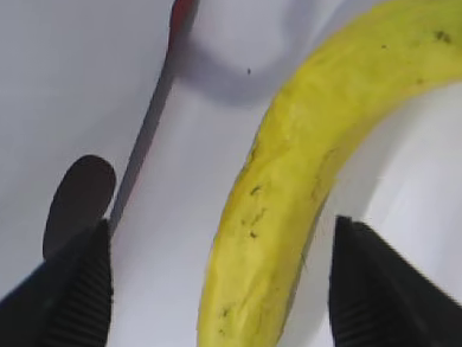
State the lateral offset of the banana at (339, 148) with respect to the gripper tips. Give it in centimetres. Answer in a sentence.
Lining my fingers up with the banana at (339, 148) takes a sideways move of 4 cm to the right.
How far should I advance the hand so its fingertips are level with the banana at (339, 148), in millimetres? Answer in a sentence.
The approach depth from the fingertips to the banana at (339, 148) is about 83 mm.
